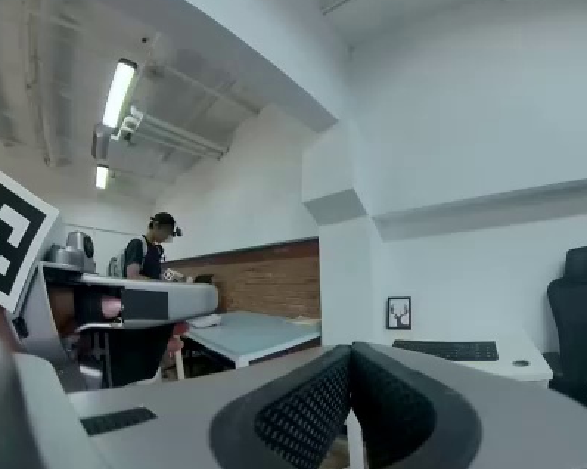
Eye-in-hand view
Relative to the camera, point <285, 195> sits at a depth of 6.4 ft.
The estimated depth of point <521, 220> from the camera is 2.6 ft.
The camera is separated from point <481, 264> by 3.0 ft.
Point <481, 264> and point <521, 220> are 1.1 ft apart.
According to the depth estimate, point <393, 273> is 4.2 ft from the camera.
